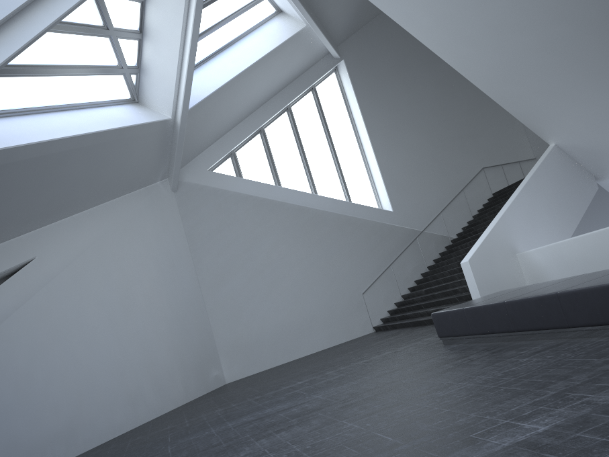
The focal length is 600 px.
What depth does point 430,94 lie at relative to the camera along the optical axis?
23397mm

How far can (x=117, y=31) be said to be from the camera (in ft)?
43.1

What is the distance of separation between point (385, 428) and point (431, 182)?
17.6 m

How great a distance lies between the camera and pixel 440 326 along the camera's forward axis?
1003cm

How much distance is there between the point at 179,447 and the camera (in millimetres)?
7930

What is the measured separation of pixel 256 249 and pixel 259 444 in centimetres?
1161

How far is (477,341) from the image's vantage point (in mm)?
9077

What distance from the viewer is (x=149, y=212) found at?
15446 mm

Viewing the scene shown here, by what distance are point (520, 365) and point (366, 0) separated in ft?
59.0

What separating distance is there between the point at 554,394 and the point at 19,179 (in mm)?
9221

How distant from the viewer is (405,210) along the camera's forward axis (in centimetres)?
2113

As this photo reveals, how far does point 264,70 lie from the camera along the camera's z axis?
18190mm

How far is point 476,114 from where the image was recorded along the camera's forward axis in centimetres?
2439

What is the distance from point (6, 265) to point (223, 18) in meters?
9.50

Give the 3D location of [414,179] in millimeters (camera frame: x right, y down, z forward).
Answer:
(4038, -1784, 21744)

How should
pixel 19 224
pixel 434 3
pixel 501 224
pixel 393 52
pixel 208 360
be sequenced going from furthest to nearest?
pixel 393 52 → pixel 208 360 → pixel 501 224 → pixel 434 3 → pixel 19 224

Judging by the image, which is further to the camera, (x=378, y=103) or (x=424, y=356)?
(x=378, y=103)

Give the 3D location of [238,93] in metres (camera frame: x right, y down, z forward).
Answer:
(-1.97, -3.99, 17.65)

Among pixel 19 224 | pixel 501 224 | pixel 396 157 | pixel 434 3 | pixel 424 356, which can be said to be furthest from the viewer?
pixel 396 157

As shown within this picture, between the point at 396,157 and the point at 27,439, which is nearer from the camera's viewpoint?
the point at 27,439

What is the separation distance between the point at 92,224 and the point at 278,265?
6404 mm

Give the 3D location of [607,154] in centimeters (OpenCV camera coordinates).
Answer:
(817, -200, 1588)

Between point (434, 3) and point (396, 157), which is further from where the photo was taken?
point (396, 157)
